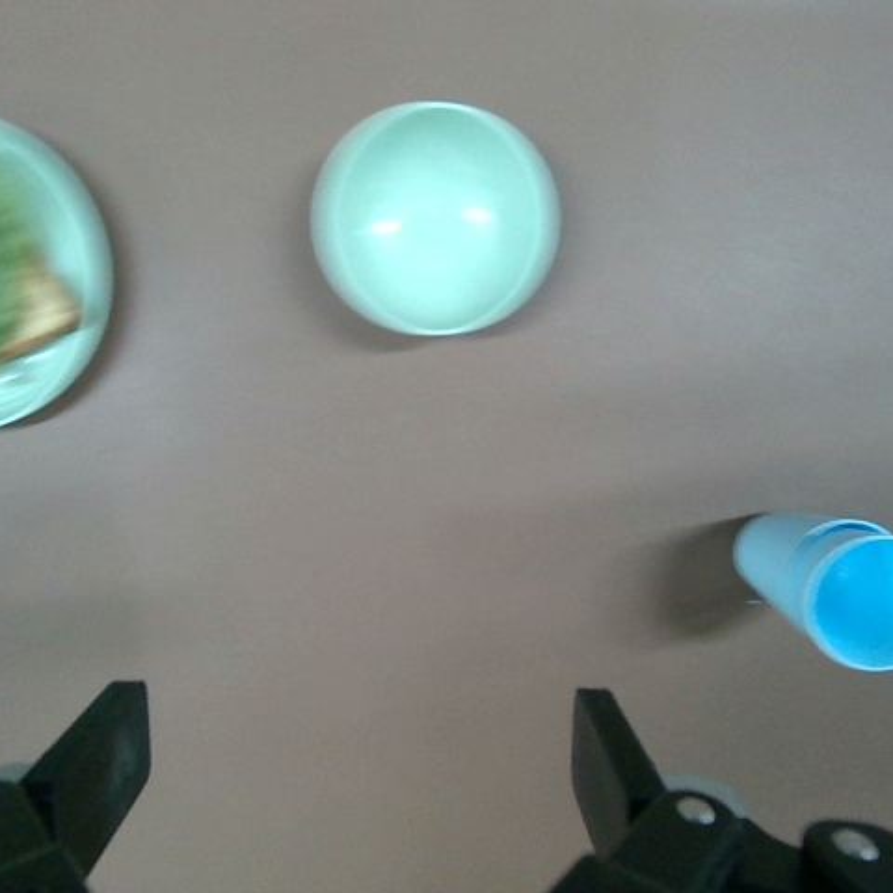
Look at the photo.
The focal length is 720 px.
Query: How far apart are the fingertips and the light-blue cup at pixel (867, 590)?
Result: Estimated at 394 millimeters.
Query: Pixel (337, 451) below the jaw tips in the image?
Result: No.
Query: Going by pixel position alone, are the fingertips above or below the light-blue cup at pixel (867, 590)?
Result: In the image, the fingertips are below the light-blue cup at pixel (867, 590).
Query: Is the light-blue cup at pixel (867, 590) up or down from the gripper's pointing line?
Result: Move the gripper down.
